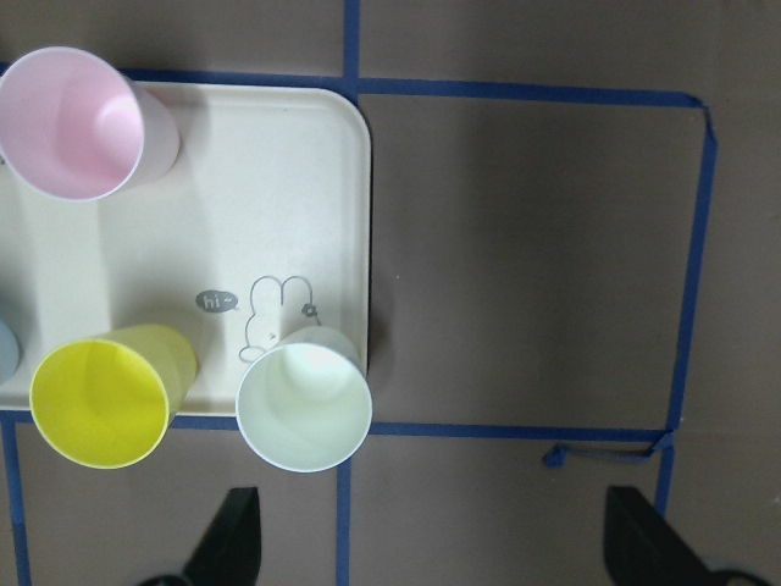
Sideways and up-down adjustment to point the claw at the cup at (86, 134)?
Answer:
20.2 centimeters left and 13.4 centimeters up.
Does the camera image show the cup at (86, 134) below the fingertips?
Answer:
No.
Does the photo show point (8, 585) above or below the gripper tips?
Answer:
In the photo, point (8, 585) is below the gripper tips.
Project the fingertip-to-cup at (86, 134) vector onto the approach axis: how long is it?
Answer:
I'd say 20.0 centimeters.
